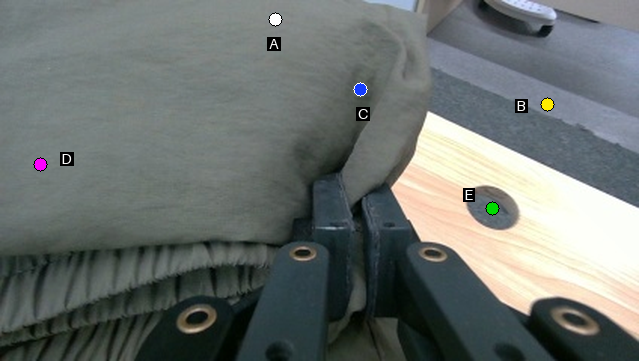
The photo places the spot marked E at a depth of 31.5 centimeters.
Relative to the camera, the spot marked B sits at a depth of 127.8 centimeters.
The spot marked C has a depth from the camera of 10.1 centimeters.
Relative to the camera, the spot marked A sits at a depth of 10.4 centimeters.
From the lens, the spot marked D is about 8.4 centimeters away.
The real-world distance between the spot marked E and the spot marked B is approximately 125.3 centimeters.
